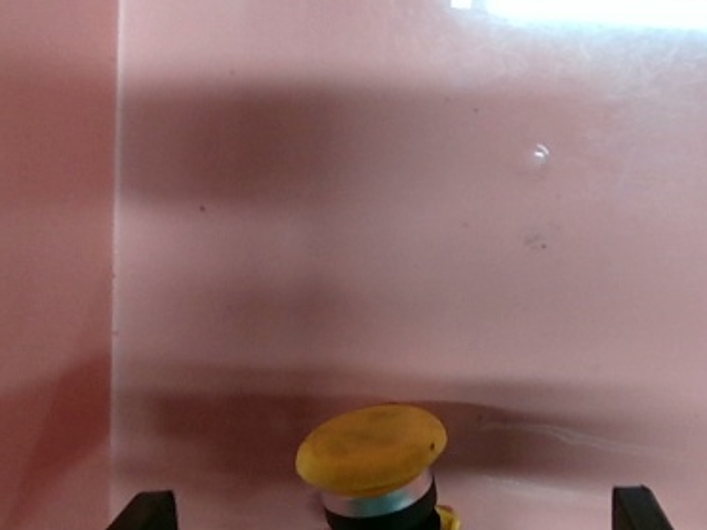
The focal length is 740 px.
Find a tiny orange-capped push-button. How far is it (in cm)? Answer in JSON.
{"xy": [370, 450], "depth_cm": 18.2}
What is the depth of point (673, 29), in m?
0.182
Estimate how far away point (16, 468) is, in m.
0.175
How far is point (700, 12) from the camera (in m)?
0.180
